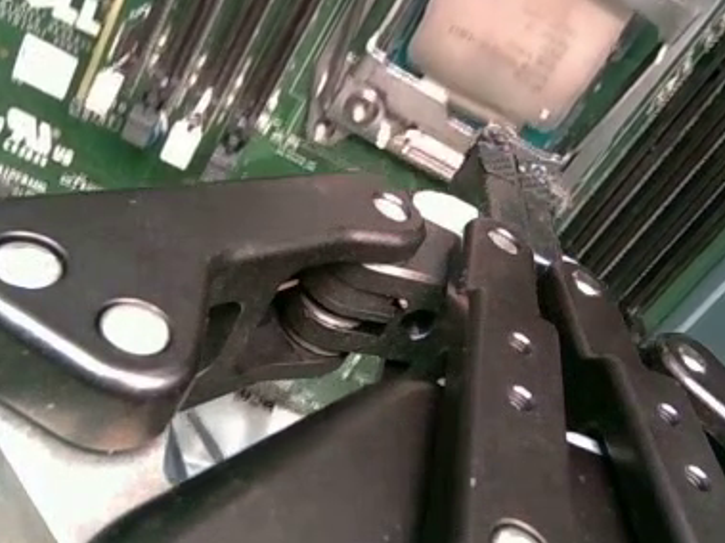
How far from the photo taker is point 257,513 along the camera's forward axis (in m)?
0.063

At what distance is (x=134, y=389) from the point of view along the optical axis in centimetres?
6.7

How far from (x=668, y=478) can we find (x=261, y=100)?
14.3 cm

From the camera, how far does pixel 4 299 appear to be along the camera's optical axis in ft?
0.221

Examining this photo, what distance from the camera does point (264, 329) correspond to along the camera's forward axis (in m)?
0.109

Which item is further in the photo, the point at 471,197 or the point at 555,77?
the point at 555,77

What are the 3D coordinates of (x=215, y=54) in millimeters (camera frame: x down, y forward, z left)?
(-52, 185, 35)

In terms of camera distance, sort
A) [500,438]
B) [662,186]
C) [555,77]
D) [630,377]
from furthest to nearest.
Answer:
[662,186] → [555,77] → [630,377] → [500,438]

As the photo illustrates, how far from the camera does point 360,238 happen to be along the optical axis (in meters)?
0.103

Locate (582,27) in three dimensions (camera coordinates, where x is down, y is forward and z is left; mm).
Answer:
(-57, 171, -51)

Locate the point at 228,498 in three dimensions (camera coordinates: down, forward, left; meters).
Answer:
(0.018, 0.063, 0.011)

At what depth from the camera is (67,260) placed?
7.5cm

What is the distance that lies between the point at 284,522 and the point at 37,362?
0.082 ft

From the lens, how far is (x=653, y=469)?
0.081 metres

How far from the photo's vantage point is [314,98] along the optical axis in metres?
0.192

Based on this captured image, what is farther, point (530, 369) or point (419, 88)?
point (419, 88)

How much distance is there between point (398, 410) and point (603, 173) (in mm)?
139

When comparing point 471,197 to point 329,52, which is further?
point 329,52

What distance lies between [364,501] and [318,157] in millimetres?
144

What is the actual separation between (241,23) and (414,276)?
0.326 feet

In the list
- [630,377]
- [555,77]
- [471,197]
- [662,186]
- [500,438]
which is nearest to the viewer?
[500,438]

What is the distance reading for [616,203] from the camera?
202mm
